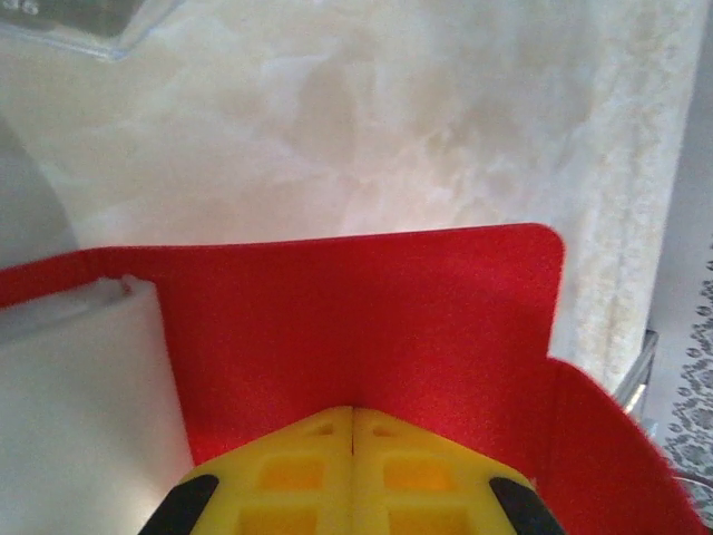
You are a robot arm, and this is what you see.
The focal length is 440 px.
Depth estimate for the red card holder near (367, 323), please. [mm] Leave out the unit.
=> 85
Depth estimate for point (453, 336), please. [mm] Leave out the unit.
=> 87
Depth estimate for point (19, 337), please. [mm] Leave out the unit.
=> 66
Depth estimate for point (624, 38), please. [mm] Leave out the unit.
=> 261
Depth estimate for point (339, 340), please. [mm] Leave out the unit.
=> 86
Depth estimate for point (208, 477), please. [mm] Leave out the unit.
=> 63
